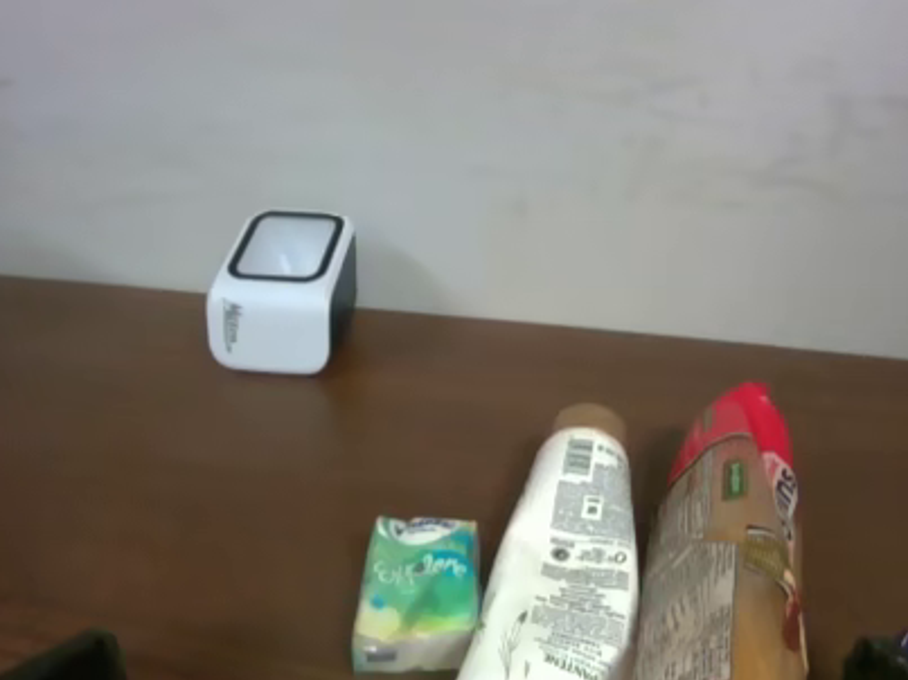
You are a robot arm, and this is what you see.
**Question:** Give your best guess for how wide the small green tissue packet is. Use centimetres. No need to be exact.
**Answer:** 5 centimeters, roughly.

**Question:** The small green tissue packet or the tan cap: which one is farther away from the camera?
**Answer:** The tan cap is the farther one.

